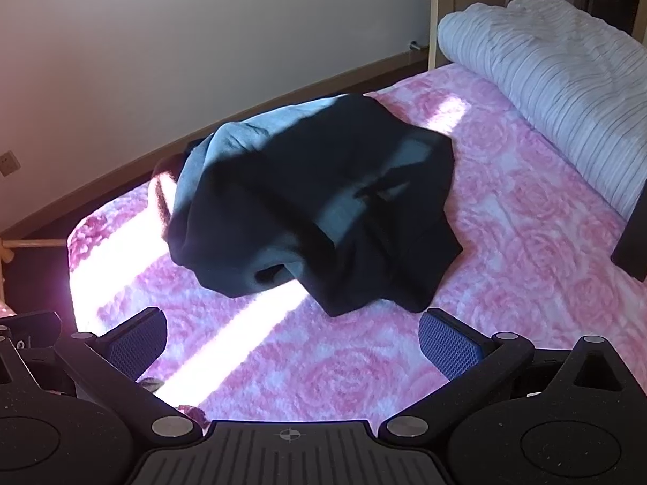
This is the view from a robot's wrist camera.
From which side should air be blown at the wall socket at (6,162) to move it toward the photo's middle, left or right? left
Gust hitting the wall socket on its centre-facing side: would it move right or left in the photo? left
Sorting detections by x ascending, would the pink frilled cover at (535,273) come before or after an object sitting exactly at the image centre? after
